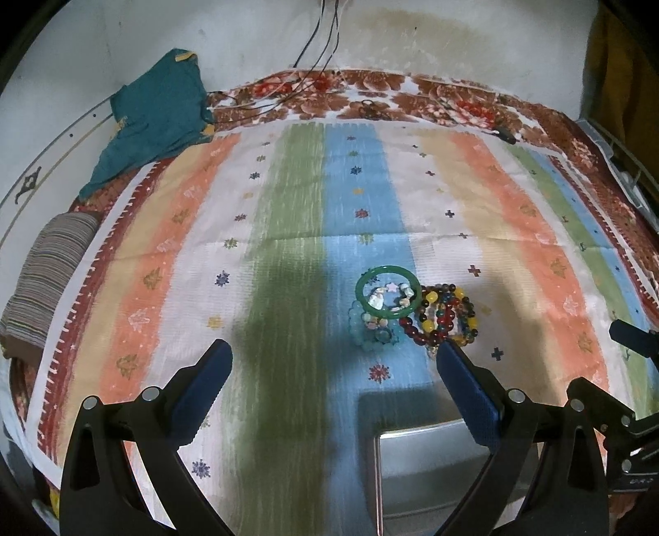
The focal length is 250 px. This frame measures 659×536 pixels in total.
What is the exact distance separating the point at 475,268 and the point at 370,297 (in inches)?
6.03

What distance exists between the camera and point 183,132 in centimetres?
54.6

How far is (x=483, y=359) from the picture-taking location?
0.236 m

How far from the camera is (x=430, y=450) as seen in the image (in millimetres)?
184

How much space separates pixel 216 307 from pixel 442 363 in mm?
262

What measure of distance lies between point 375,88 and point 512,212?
606 millimetres

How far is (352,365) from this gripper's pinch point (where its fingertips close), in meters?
0.129

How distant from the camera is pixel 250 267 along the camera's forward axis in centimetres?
31.2

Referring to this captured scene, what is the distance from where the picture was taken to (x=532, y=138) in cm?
57.2

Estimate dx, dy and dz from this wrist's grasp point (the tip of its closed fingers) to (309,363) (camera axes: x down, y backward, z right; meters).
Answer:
(0.057, -0.113, -0.024)

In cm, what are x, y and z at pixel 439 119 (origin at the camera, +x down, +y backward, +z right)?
(-43.8, -58.7, 30.4)

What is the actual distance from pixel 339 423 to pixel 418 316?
0.142 meters

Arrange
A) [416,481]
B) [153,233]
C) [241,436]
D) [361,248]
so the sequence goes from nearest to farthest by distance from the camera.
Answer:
[416,481] < [241,436] < [361,248] < [153,233]

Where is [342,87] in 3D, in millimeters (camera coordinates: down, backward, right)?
(-612, -676, 29)

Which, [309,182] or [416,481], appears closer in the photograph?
[416,481]

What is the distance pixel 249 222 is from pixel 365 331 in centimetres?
23.3

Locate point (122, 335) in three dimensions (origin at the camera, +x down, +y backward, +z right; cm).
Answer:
(8.8, -25.3, -29.4)

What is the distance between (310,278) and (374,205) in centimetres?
16.0

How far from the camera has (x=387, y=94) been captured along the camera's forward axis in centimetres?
64.5

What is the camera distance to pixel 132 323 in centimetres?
26.4

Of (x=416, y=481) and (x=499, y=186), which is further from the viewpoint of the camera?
(x=499, y=186)

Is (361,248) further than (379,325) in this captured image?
Yes

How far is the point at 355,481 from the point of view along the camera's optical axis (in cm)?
17.1

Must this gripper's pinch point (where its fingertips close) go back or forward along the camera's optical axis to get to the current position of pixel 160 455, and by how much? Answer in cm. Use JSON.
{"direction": "back", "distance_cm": 8.7}

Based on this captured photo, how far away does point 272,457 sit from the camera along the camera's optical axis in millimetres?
185

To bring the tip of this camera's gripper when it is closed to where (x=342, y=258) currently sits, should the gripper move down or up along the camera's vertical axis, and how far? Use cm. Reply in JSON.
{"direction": "up", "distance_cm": 5.3}

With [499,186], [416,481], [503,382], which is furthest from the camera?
[499,186]
